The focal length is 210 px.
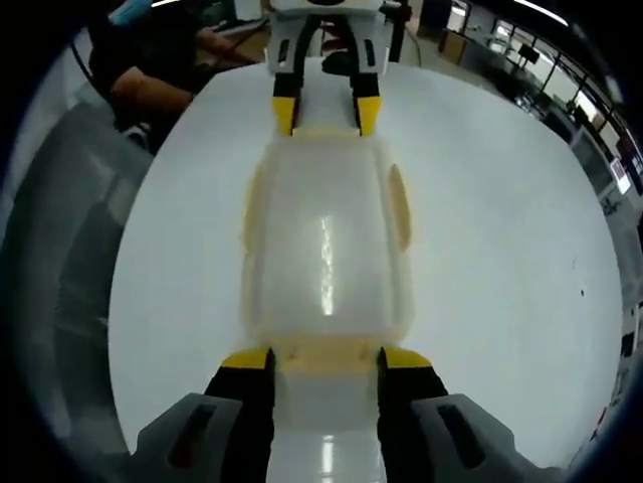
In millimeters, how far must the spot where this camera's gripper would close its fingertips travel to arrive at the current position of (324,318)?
16

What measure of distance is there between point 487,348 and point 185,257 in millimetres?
253

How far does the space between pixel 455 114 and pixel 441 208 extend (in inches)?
8.07

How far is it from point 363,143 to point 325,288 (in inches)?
5.63

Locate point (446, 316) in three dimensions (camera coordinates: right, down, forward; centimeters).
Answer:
(8.7, 5.0, 12.9)

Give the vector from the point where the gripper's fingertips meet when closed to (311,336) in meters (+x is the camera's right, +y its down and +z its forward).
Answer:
(-0.019, 0.001, -0.003)

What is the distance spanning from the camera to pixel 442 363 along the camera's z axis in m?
0.12

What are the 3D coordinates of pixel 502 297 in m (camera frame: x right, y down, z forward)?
(0.153, 0.043, 0.131)

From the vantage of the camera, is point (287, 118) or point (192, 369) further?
point (287, 118)

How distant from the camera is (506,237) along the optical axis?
0.499ft

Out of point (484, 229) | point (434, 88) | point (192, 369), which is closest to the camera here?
point (192, 369)

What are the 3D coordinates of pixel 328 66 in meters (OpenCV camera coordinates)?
(0.006, -0.292, 0.254)

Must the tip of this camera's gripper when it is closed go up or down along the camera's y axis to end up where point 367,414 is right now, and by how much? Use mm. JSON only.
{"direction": "down", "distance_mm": 53}

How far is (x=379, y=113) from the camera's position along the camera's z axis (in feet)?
0.70

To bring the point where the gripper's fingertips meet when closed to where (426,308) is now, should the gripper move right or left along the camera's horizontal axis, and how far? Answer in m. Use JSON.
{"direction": "right", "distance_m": 0.059}

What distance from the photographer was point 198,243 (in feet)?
0.49

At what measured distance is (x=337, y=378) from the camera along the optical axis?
0.12m

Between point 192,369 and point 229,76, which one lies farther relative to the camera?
point 229,76

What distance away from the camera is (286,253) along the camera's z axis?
0.15 metres

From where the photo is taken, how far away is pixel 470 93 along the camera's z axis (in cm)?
28.3

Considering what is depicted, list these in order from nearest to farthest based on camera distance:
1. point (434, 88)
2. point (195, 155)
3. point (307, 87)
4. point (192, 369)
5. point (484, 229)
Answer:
1. point (192, 369)
2. point (484, 229)
3. point (195, 155)
4. point (307, 87)
5. point (434, 88)

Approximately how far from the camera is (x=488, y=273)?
0.14 meters

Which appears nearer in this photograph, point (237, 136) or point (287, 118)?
point (287, 118)

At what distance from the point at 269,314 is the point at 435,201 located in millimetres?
159

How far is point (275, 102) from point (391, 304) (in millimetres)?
190

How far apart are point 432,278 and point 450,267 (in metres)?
0.02

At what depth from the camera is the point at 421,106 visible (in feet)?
0.75
